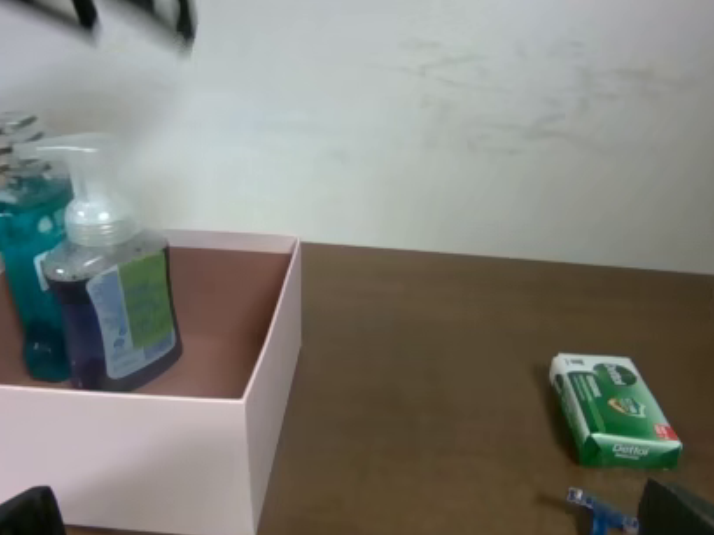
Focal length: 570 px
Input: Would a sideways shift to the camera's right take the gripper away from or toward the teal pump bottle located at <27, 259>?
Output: away from
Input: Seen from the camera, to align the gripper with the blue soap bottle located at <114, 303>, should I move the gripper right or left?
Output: left
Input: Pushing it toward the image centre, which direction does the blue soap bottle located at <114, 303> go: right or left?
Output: right
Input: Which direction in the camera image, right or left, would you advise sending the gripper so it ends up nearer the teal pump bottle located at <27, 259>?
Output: left
